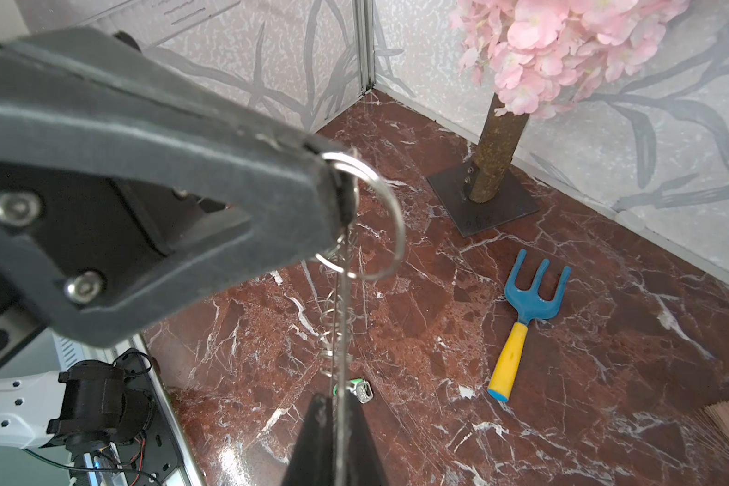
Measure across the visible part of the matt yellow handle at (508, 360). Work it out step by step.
True size: about 10.2 cm
Edges: (496, 398), (521, 323)
Size in pixels = sqrt((521 - 496)^2 + (398 - 323)^2) = 79 px
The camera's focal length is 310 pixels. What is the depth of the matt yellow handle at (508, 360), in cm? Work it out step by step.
Depth = focal length * true size / size in pixels = 310 * 10.2 / 79 = 40.0 cm
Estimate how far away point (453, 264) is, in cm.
52.0
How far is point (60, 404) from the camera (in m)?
0.35
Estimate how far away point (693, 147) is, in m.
0.42
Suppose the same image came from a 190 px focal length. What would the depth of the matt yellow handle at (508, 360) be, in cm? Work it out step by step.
Depth = focal length * true size / size in pixels = 190 * 10.2 / 79 = 24.5 cm
